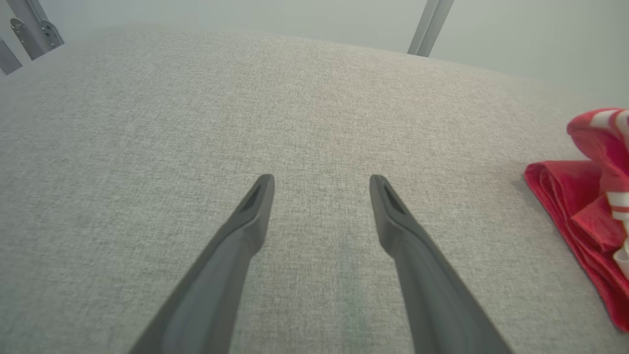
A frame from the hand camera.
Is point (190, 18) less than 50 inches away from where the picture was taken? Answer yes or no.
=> Yes.
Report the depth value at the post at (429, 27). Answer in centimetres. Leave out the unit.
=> 64.1
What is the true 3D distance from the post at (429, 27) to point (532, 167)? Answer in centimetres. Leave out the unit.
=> 61.6
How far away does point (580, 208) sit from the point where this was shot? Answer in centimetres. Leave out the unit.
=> 15.4
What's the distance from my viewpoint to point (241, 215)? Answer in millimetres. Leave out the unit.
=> 80
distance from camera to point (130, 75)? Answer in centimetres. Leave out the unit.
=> 21.9
